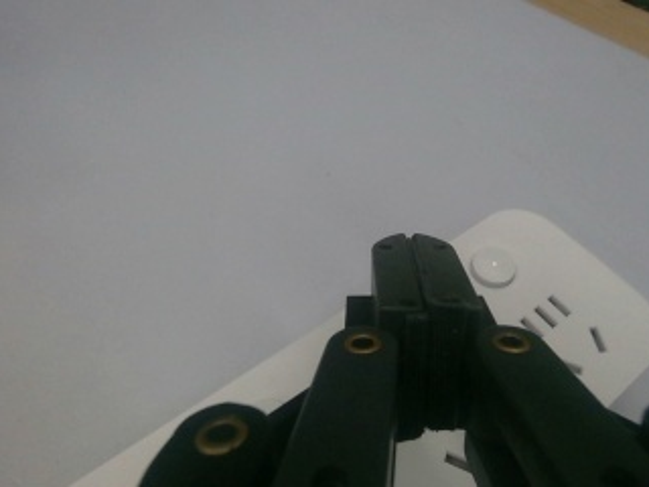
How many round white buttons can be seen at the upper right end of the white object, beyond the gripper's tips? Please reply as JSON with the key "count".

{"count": 1}

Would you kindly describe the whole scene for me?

A black gripper with closed jaws is held over a white power strip, which runs diagonally across the lower part of the view. The surface beneath is plain and pale grey, with a strip of light brown in the top right corner.

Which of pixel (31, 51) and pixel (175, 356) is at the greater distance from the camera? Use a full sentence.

Of pixel (31, 51) and pixel (175, 356), the one with the larger depth is pixel (31, 51).

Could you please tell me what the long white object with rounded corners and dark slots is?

It is a power strip.

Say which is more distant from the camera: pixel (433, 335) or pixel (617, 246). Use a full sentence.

Between pixel (433, 335) and pixel (617, 246), the one lying at greater depth is pixel (617, 246).

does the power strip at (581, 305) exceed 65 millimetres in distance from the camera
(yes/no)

yes

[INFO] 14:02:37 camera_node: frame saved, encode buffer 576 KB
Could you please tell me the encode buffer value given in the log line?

It is 576 KB.

